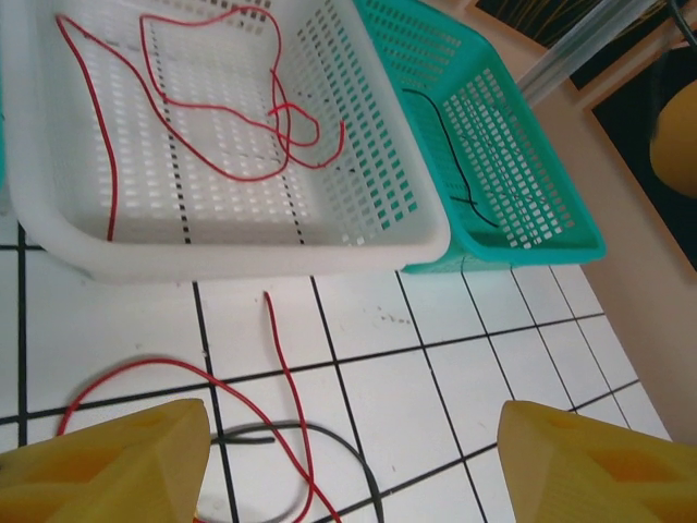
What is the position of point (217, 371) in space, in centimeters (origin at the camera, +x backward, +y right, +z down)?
(-28.6, -8.6, 7.1)

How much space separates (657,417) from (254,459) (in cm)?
57.3

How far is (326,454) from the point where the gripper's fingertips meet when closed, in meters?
0.229

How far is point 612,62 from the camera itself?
0.697m

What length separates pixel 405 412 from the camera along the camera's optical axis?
0.354m

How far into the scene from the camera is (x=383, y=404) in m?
0.346

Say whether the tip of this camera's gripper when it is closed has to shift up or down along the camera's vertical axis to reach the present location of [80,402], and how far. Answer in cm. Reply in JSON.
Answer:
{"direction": "down", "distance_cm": 4.2}

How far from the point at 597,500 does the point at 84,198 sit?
316mm

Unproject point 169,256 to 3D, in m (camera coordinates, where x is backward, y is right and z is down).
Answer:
(-0.192, -0.079, -0.003)

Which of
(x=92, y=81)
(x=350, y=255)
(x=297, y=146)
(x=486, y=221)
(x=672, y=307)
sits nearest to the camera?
(x=350, y=255)

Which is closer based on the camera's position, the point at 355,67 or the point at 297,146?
the point at 355,67

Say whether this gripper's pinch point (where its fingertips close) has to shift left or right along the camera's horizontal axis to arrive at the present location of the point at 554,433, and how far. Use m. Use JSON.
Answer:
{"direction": "right", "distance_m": 0.035}

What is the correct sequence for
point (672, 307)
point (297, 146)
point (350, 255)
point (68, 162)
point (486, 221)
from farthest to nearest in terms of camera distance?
point (672, 307) → point (486, 221) → point (297, 146) → point (68, 162) → point (350, 255)

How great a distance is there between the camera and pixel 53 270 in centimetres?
26.0

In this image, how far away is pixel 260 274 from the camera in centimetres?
22.1

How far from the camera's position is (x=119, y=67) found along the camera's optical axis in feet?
1.152

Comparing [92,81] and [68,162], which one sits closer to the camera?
[68,162]

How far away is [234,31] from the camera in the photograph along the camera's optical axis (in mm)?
443

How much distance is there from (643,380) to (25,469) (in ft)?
2.603

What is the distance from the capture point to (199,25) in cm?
41.3

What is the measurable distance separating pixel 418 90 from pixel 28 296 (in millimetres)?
540

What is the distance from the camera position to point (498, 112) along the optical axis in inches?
22.46

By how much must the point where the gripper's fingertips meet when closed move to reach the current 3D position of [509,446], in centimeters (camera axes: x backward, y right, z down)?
(0.4, 3.3, 0.4)

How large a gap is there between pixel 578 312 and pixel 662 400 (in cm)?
20.7

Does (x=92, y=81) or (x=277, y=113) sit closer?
(x=92, y=81)

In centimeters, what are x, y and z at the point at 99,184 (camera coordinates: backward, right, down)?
(-29.6, -17.1, -5.5)

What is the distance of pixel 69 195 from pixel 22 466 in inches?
10.11
